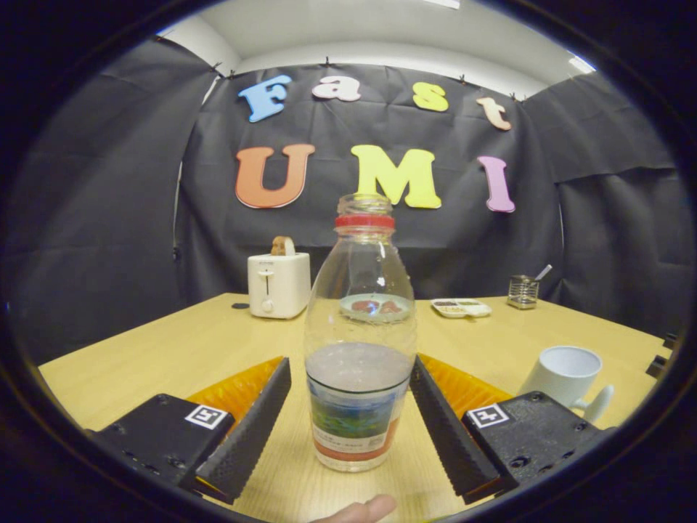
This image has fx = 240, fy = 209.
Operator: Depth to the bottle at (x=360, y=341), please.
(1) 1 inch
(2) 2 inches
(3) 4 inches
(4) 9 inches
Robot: 3
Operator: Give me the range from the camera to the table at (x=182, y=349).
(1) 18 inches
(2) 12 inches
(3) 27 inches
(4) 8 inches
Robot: 2
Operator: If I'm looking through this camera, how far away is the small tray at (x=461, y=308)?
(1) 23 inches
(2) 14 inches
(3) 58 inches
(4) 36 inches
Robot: 1
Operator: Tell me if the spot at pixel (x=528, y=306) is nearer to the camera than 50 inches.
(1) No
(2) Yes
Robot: 2
